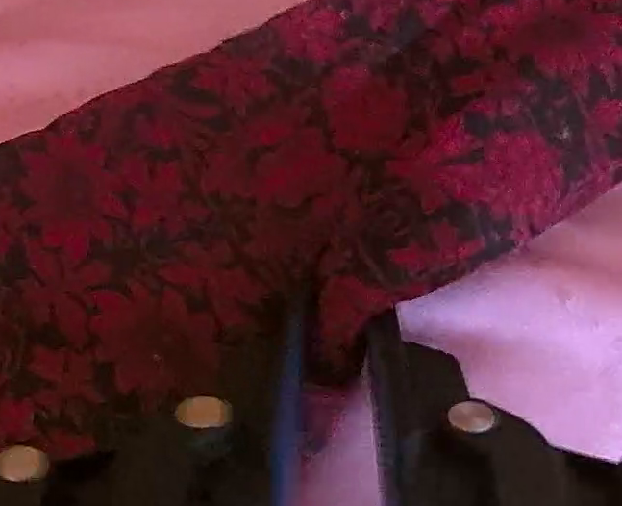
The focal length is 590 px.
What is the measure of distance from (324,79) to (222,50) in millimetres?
35

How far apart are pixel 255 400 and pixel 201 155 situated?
0.086 meters

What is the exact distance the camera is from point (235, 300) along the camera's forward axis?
13.7 cm

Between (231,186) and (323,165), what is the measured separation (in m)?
0.024

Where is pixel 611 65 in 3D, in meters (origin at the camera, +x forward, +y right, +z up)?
(0.123, 0.072, 0.042)

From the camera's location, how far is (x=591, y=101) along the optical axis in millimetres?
123

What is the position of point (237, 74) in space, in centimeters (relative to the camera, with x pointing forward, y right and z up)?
(16.6, -2.2, 5.1)

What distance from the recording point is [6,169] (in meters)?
0.160

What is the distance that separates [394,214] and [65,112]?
11.9cm

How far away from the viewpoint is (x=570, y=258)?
13.4 centimetres

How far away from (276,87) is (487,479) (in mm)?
122

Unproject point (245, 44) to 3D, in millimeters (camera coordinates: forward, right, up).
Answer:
(170, -20, 62)

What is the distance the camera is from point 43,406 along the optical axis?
0.130 metres

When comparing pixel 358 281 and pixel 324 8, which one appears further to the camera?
pixel 324 8

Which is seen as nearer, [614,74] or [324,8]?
[614,74]

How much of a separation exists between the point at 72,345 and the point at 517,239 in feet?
0.354

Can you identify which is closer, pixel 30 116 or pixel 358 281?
pixel 358 281

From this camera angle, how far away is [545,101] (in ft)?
0.405

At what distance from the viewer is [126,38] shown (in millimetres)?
189

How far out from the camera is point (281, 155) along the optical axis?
153 mm

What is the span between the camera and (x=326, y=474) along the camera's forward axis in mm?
120
